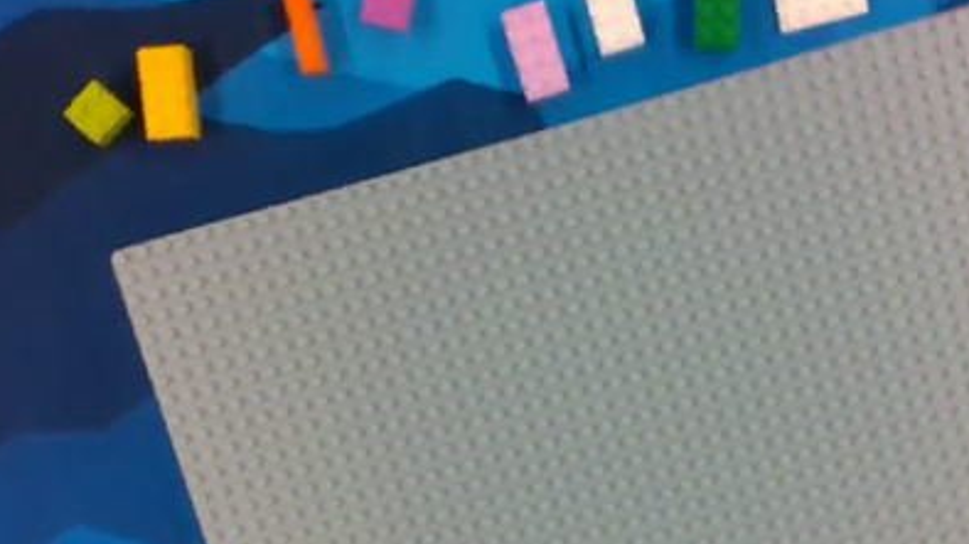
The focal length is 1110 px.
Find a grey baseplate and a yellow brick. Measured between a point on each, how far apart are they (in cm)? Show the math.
Grey baseplate: pixel (682, 385), depth ≈ 42.6 cm
Yellow brick: pixel (168, 84), depth ≈ 40.7 cm
Difference across the image ≈ 21.8 cm
Depth difference = 42.6 − 40.7 = 1.9 cm
Distance = √(difference across the image² + depth difference²) = √(21.8² + 1.9²) = 21.9 cm
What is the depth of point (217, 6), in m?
0.413
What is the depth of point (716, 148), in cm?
41.7
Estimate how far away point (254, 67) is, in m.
0.417
